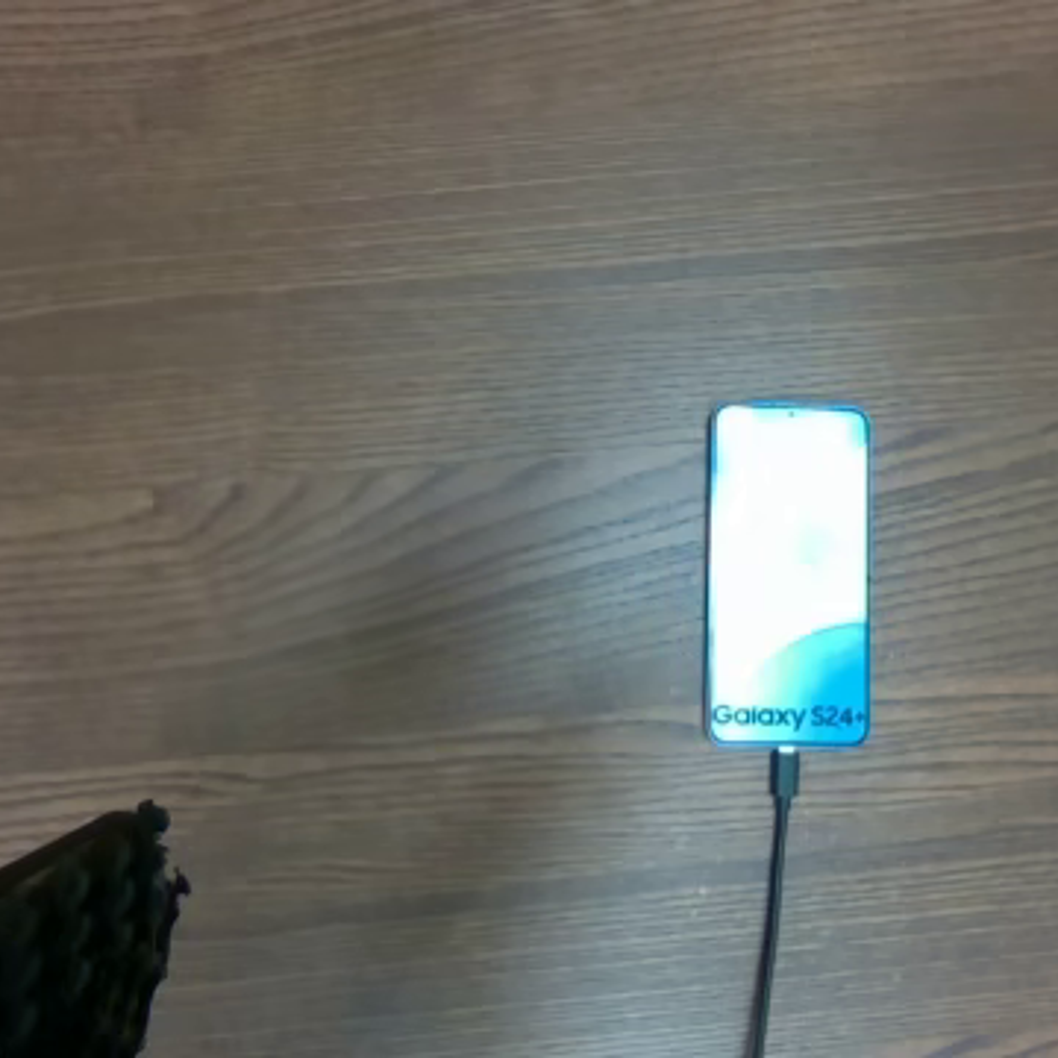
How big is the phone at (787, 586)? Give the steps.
Actual span ~ 15.8 cm
Opposite edges: (787, 404), (787, 745)
Span in the image = 745 - 404 = 341 px
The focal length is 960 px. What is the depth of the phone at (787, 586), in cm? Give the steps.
Distance = focal length * actual span / span in the image = 960 * 15.8 / 341 = 44.5 cm
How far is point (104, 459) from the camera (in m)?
0.436
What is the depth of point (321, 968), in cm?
42.1
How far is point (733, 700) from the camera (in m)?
0.437
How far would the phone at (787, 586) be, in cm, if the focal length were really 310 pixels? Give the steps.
Distance = focal length * actual span / span in the image = 310 * 15.8 / 341 = 14.4 cm
